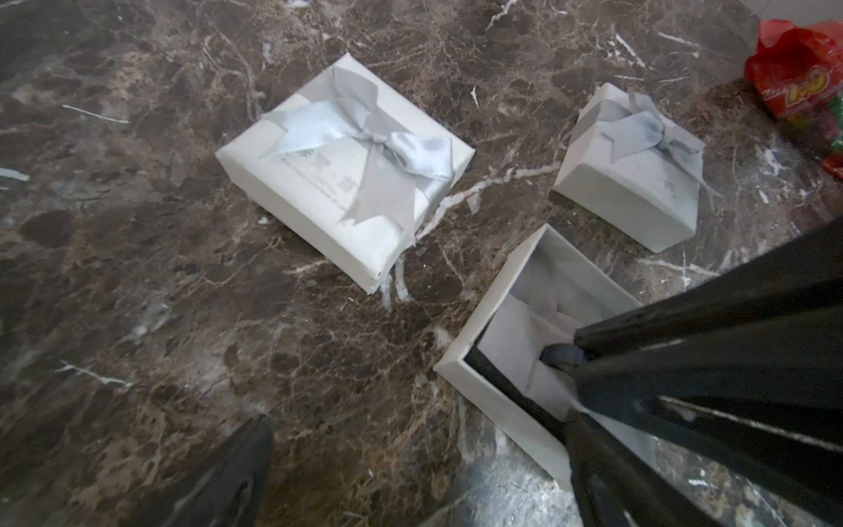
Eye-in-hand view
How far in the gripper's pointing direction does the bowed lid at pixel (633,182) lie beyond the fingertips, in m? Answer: about 0.101 metres
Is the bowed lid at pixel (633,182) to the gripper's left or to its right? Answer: right
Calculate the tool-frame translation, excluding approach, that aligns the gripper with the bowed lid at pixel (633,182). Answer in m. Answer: 0.119 metres right / 0.050 metres up
